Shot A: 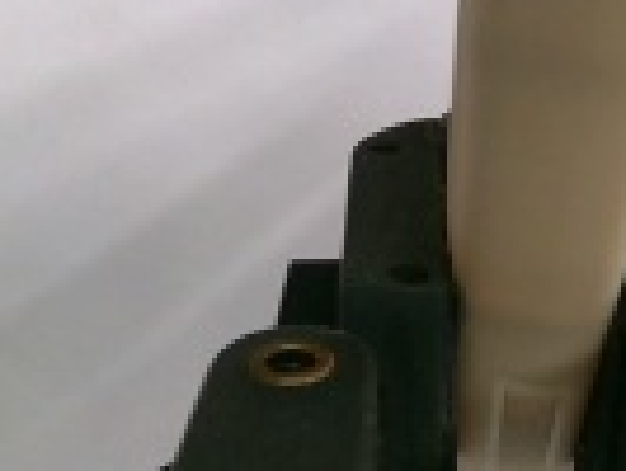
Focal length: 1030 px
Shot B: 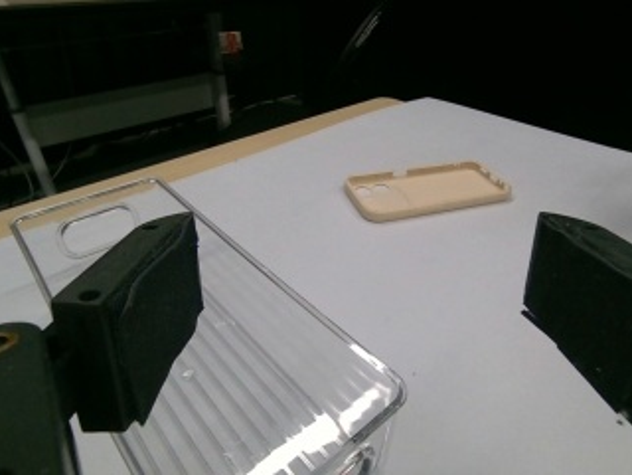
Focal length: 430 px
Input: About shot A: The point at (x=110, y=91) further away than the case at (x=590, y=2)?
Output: yes
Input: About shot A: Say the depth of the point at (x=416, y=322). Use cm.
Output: 8.2 cm, roughly.
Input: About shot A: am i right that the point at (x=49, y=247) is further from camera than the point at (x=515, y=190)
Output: yes
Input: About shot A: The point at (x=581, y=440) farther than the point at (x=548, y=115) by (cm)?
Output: 2.1 cm, approximately.
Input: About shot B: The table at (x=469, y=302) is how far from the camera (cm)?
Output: It's 32.3 cm away.
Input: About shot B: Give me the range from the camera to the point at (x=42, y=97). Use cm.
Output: Somewhere near 146.4 cm.
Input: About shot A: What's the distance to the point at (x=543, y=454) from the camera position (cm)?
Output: About 8.9 cm from the camera.
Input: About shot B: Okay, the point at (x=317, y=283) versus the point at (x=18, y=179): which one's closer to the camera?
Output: The point at (x=317, y=283), it seems.
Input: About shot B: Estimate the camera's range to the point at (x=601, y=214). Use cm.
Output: Depth: 42.4 cm.
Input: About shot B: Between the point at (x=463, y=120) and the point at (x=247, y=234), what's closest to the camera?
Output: The point at (x=247, y=234) is nearer the lens.
